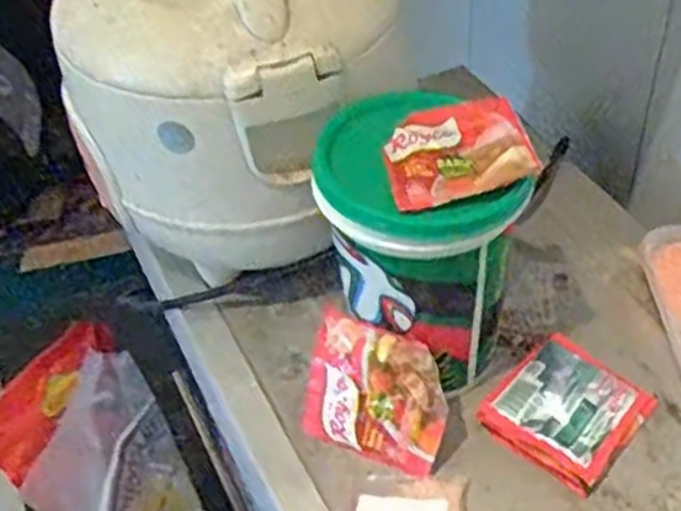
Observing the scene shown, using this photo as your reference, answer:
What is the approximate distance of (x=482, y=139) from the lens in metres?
0.431

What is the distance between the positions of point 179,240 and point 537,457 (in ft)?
0.816

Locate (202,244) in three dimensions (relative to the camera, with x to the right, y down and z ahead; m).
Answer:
(-0.082, -0.007, 0.526)

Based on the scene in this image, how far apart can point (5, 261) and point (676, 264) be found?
4.466ft

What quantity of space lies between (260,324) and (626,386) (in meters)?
0.235

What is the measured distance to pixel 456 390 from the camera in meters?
0.500

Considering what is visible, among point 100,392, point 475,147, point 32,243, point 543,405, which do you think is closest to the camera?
point 475,147

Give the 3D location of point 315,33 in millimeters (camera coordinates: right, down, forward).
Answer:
(-12, -117, 452)

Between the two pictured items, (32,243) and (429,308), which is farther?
(32,243)

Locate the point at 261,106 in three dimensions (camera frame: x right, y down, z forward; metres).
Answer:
(-0.040, -0.078, 0.451)

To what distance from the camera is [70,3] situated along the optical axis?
493 mm

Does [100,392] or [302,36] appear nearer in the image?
[302,36]

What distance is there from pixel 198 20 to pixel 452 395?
253mm

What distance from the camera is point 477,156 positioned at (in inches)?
16.66

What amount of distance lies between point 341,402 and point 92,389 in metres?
0.223

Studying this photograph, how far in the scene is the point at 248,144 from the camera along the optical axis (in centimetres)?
46.3

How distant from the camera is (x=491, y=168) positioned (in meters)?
0.417

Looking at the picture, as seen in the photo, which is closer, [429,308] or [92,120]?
[429,308]

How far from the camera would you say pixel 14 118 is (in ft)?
5.046

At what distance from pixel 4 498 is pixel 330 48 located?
147.0 centimetres

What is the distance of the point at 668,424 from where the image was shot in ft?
1.569

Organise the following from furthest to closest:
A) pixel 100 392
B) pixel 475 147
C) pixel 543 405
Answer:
pixel 100 392 > pixel 543 405 > pixel 475 147

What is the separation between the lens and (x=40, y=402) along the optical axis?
65.6 cm
